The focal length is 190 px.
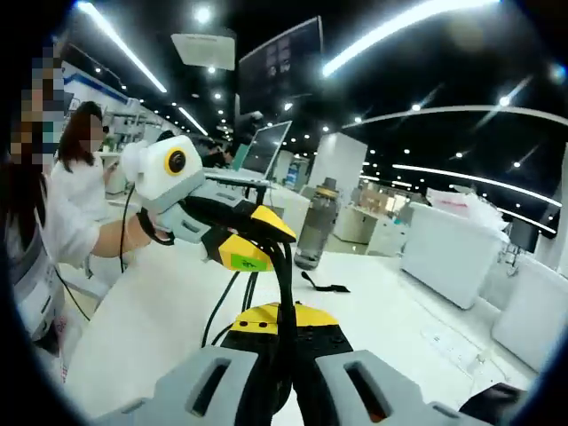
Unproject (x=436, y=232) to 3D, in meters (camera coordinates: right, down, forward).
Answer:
(0.507, 0.065, 0.522)

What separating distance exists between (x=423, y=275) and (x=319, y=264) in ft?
1.353

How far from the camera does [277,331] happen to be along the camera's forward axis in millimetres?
71

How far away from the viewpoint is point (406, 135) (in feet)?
12.197

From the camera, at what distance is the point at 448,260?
45.5 cm

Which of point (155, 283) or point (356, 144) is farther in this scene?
point (356, 144)

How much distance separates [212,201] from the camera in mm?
184

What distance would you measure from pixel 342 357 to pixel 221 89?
4957 millimetres

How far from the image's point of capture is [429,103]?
213.6 cm

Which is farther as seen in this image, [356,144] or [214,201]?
[356,144]

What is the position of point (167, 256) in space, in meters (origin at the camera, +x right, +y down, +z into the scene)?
(-0.272, 0.093, 0.331)

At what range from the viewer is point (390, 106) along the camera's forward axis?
2891 mm

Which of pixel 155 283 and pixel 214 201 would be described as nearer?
pixel 214 201

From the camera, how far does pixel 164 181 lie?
0.490ft

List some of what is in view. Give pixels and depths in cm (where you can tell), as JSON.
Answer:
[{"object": "grey bottle", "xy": [319, 226], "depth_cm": 46.8}, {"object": "Velcro strap", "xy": [324, 286], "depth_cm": 42.4}, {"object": "cable", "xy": [287, 284]}, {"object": "worktop", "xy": [151, 329], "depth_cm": 15.4}]

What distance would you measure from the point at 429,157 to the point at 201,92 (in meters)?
6.417

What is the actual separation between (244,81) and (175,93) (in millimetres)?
4905

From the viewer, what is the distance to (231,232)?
0.157 metres
